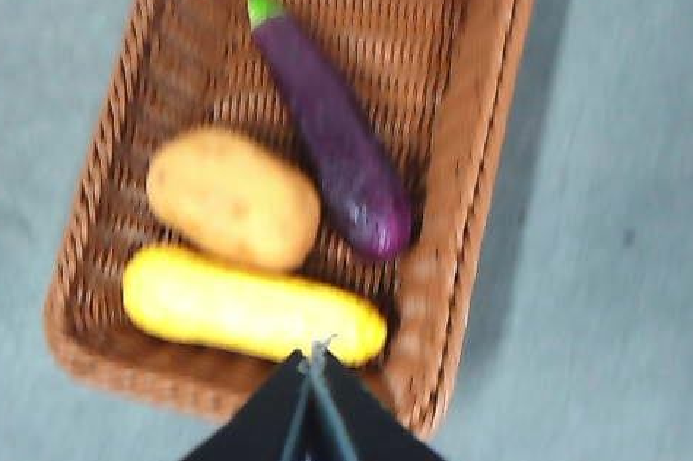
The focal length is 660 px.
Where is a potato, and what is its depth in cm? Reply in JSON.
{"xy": [247, 207], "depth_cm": 29.8}
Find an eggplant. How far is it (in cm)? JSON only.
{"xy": [364, 194], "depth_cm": 31.1}
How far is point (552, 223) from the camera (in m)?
0.34
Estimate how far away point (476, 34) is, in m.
0.34
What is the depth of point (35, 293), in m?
0.38
